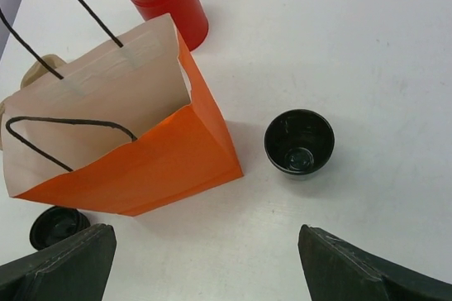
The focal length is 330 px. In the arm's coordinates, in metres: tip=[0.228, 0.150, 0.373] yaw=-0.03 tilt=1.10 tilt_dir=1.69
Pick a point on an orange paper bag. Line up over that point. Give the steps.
Orange paper bag: pixel (73, 136)
Going straight down, the gripper lands at: (270, 233)
Offset right in the image ≈ -0.248 m
Offset up in the image ≈ 0.126 m
Image right, in the arm's axes = (cos(yaw), sin(yaw)) = (cos(-0.03), sin(-0.03)) = (1.000, -0.030)
Image up, in the arm's axes = (-sin(yaw), cos(yaw)) = (0.030, 1.000)
Move = offset right × image right + offset up × image up = -0.248 × (1.000, -0.030) + 0.126 × (0.030, 1.000) = (-0.244, 0.133) m
Target = tip + move = (0.228, 0.150) + (-0.244, 0.133) = (-0.016, 0.283) m
Distance to move = √((-0.244)² + 0.133²) = 0.278 m
Lined up before the move (within 0.02 m)? 0.278 ≥ 0.02, so no
